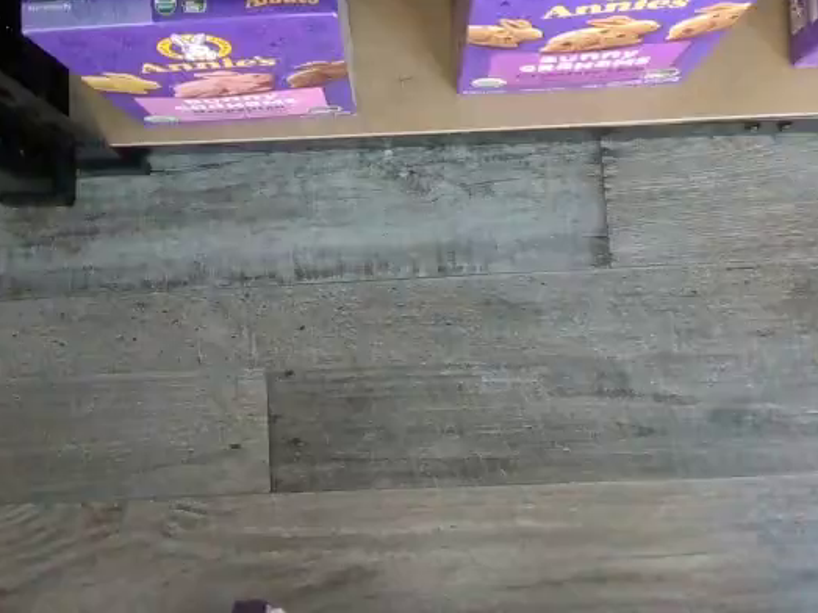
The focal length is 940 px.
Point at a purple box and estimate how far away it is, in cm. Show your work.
Pixel: (194, 22)
Endpoints: (24, 30), (344, 14)
Size in the image = √((344 - 24)² + (30 - 14)²) = 320 px
Real size ≈ 13.8 cm
Distance from the camera = focal length × real size / size in the image = 940 × 13.8 / 320 = 40.5 cm
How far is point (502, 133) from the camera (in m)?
0.663
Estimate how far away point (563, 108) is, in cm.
59.3
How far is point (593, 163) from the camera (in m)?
0.655
